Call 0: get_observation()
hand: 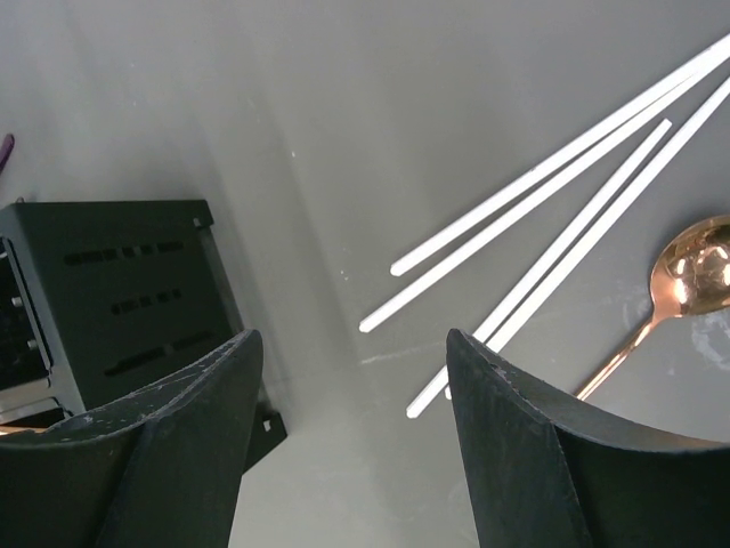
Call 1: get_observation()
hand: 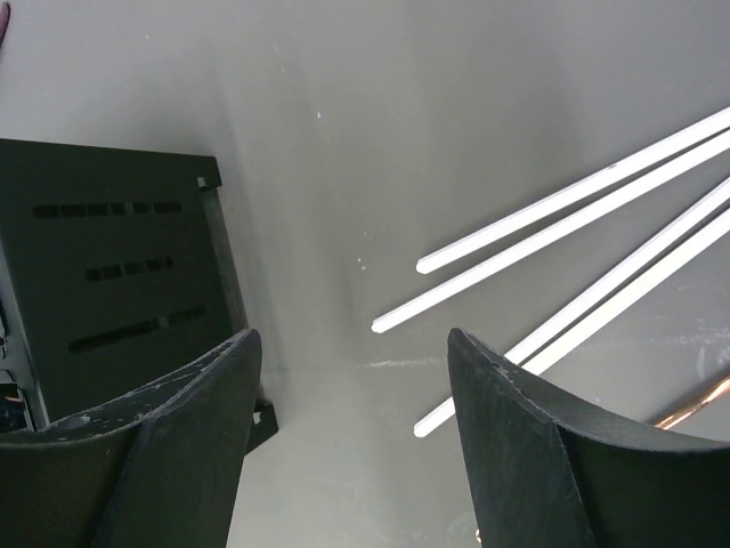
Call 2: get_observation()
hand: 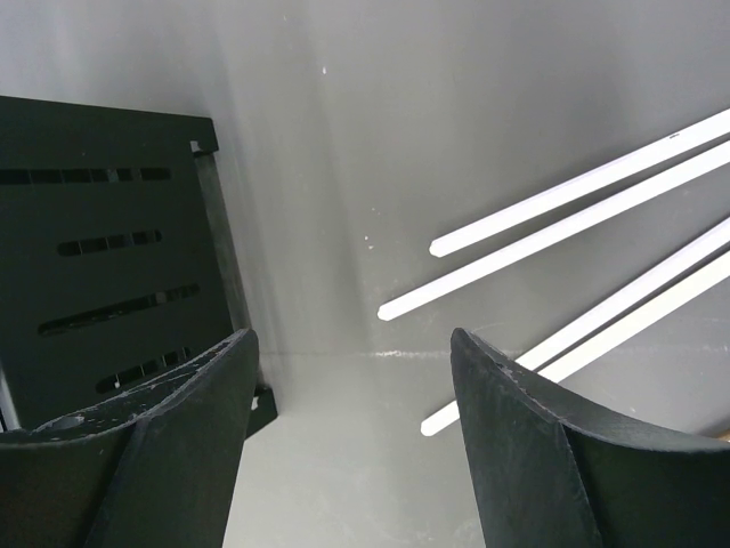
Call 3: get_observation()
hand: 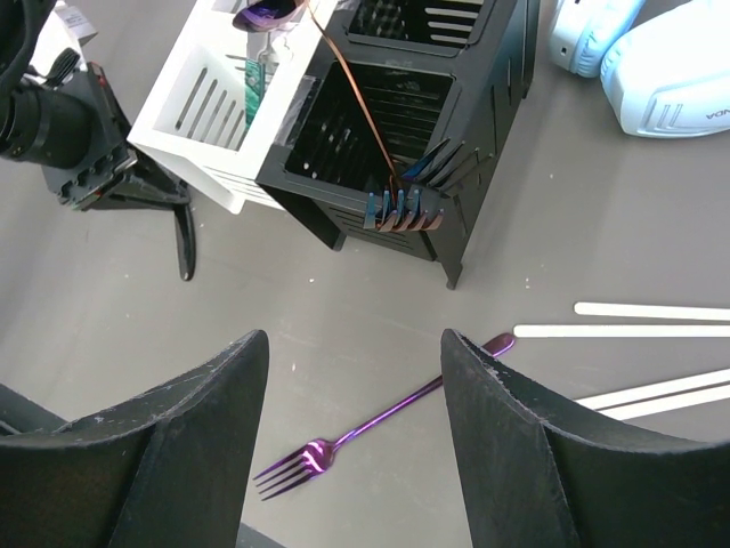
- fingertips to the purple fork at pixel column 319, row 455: 21.6 cm
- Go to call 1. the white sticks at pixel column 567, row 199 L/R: right
